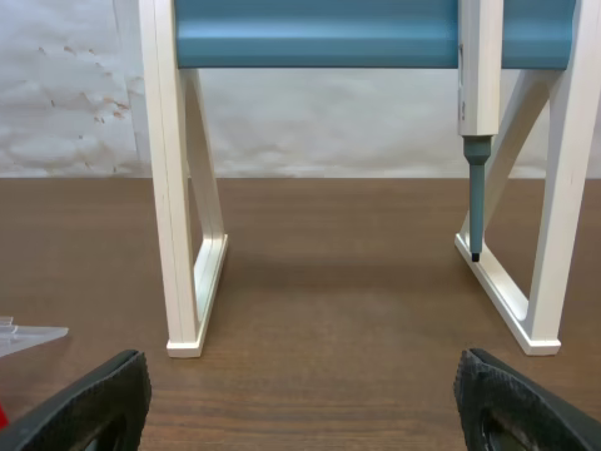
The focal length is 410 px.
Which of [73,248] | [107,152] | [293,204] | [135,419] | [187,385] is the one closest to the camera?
[135,419]

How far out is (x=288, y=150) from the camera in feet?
2.049

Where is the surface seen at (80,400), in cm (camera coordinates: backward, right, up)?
(-7.3, -3.9, -3.1)

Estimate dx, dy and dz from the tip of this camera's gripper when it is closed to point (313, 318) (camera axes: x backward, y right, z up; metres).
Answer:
(-0.268, 0.011, -0.052)

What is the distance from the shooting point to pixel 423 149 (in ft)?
2.044

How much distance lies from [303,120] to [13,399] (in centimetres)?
46.9

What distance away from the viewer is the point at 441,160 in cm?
63.1

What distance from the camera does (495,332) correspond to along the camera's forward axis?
35.2cm

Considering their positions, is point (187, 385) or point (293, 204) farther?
point (293, 204)

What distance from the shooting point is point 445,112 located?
1.962 feet

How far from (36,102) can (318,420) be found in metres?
0.588

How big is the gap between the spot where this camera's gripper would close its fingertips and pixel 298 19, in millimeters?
228

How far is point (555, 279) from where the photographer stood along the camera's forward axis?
30.3 centimetres

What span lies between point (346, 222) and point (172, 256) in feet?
0.875

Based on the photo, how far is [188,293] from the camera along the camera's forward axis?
1.021 ft

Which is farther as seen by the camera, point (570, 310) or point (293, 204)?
point (293, 204)

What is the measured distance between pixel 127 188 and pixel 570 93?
0.547 metres

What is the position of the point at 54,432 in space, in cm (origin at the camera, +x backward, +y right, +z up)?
(-6.5, -3.9, -3.3)

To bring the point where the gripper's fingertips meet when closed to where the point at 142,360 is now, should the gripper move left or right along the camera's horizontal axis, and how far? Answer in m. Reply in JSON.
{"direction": "left", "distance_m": 0.037}

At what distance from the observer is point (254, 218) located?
52.8cm

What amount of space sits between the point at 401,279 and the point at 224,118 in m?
0.353

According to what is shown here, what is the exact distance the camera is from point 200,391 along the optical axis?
0.301 meters

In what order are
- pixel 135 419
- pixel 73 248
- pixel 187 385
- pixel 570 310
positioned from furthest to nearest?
pixel 73 248, pixel 570 310, pixel 187 385, pixel 135 419

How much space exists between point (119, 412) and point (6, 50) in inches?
26.02

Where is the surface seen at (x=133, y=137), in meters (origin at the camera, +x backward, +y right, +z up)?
(-0.611, -0.249, 0.132)

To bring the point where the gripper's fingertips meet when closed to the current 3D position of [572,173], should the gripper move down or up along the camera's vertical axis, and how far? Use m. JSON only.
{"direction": "up", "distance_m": 0.067}

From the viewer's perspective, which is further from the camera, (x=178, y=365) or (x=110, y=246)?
(x=110, y=246)
